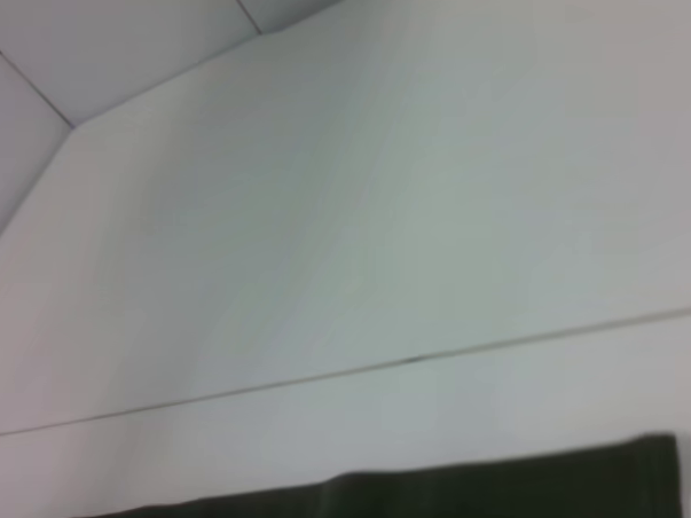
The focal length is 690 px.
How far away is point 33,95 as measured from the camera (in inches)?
44.39

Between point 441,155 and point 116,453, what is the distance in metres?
0.340

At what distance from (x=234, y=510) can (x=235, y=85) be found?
63.0cm

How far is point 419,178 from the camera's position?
55.8 centimetres

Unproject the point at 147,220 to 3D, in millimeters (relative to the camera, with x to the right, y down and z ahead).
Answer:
(-221, -43, 779)

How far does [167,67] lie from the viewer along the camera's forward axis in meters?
1.049

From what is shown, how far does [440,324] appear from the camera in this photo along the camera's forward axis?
1.439 ft

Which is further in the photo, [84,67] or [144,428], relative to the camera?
[84,67]

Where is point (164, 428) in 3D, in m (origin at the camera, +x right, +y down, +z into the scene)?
(-0.133, 0.124, 0.512)

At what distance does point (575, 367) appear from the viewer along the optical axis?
1.207ft

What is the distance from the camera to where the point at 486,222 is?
48.1cm

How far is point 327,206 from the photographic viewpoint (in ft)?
1.974

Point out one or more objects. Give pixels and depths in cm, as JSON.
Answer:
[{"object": "shirt", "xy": [437, 499], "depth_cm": 35.5}]

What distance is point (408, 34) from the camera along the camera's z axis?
745 millimetres

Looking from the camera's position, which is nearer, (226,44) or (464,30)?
(464,30)

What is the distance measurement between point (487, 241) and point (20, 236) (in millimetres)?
725

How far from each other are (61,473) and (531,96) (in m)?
0.470

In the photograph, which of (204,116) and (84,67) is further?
(84,67)
